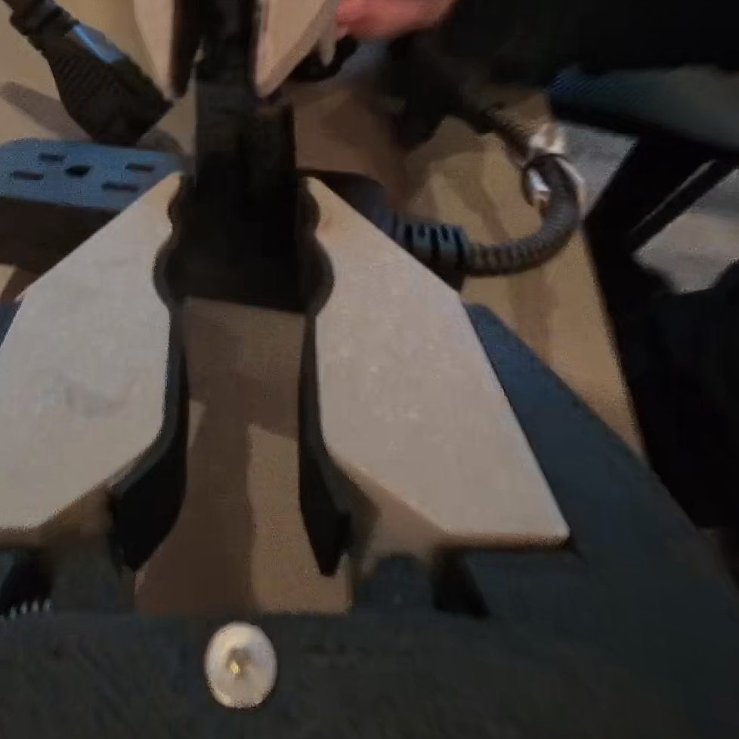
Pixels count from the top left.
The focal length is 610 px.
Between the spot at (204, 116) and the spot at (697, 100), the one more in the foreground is the spot at (204, 116).
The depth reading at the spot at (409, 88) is 0.264 m.
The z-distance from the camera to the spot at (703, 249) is 1.479 m.
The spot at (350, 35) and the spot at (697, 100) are 0.316 m apart.
